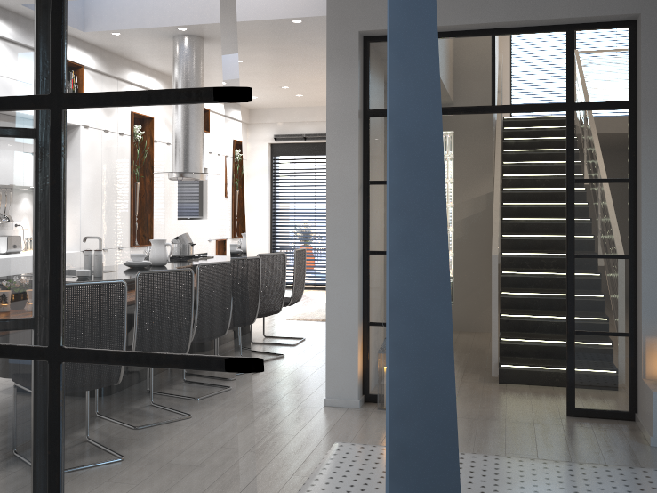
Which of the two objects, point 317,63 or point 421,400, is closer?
point 421,400

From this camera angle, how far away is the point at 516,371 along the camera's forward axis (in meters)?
6.61

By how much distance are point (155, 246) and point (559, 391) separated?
5441mm

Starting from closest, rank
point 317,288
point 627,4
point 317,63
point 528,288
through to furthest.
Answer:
point 627,4 → point 528,288 → point 317,63 → point 317,288

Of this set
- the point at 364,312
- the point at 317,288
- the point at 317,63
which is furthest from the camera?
the point at 317,288

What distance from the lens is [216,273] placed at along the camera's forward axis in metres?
1.50

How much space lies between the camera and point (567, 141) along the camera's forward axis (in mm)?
5519

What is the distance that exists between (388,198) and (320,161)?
13072mm

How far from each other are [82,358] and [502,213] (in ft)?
25.3

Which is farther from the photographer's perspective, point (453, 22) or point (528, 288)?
point (528, 288)

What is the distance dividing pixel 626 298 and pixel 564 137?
16.4 ft

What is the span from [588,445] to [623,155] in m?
1.94

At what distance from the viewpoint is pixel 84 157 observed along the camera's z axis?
1554 millimetres

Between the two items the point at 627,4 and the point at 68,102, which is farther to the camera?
the point at 627,4

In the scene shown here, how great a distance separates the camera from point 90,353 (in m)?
1.56

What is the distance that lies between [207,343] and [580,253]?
4485mm

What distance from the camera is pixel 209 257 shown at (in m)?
1.50

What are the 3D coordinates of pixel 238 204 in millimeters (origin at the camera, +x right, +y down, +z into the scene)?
(-171, -81, 1494)

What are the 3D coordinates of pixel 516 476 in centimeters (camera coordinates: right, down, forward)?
(98, 119, 424)

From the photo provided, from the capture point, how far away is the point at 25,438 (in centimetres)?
161

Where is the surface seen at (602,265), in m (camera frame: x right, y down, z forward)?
(1.86, 0.13, 5.52)

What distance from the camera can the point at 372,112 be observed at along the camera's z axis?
5.81 m

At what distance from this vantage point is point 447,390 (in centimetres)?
153
